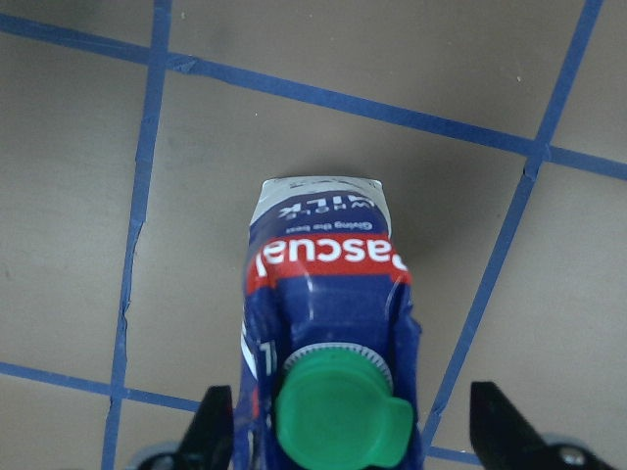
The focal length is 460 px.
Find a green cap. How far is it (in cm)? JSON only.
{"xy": [340, 418], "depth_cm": 11.3}
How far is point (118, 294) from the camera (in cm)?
31.3
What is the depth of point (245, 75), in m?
0.27
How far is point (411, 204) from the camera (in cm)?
29.2
